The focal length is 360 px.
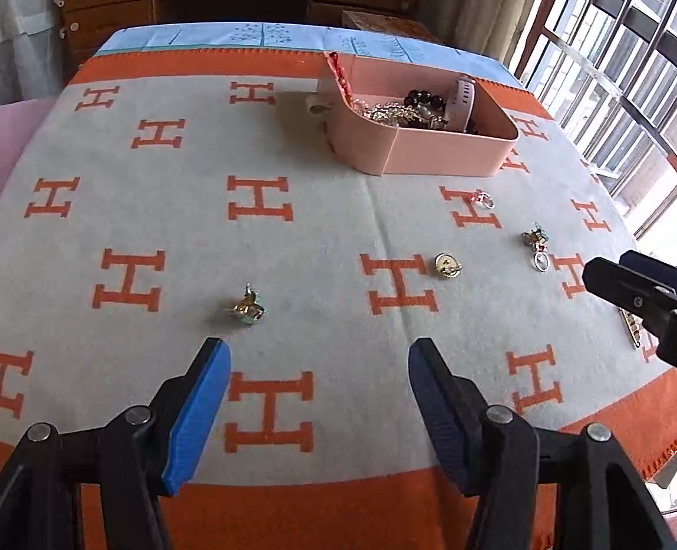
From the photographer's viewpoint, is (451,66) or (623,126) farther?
(623,126)

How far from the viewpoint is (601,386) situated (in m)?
0.219

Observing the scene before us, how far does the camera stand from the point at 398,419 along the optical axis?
7.40 inches

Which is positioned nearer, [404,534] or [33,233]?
[404,534]

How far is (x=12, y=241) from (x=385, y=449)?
291 mm

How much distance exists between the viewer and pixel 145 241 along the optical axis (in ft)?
0.709

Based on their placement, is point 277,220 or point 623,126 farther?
point 623,126

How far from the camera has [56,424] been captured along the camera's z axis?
0.143 m

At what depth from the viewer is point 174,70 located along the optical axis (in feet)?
1.092

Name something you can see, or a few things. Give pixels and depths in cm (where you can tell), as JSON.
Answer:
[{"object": "round gold brooch", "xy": [448, 265], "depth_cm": 24.7}, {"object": "pink box", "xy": [448, 158], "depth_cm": 28.6}, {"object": "silver ring", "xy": [484, 200]}, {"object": "orange-and-grey blanket", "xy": [330, 228], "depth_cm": 24.9}, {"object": "small flower brooch", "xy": [247, 311], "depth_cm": 19.4}]

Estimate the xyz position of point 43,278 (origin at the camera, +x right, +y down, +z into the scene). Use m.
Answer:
(-0.195, 0.007, 0.184)

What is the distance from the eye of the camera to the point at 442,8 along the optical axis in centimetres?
83.1

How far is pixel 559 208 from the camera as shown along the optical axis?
12.64 inches

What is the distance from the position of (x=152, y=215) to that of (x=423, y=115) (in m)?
0.281

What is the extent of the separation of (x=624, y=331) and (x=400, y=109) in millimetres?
300

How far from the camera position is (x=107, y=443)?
62 mm

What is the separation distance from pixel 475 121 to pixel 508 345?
0.249m

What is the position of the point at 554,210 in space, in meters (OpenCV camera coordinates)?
(0.218, -0.060, 0.316)
